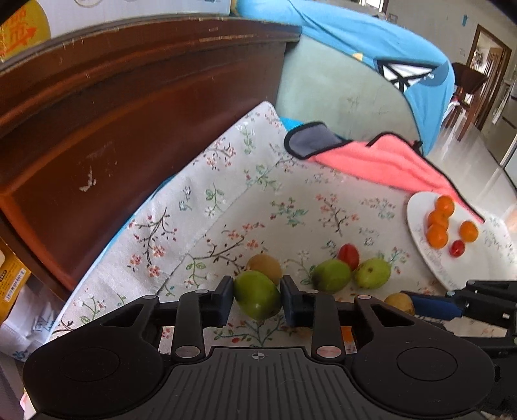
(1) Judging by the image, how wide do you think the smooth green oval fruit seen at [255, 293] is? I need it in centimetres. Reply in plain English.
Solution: 2.4 centimetres or so.
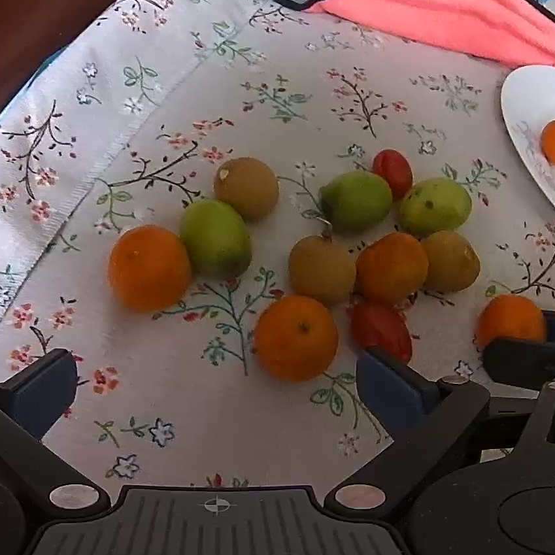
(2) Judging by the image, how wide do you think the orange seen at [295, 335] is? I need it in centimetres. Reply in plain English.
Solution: 3.1 centimetres or so.
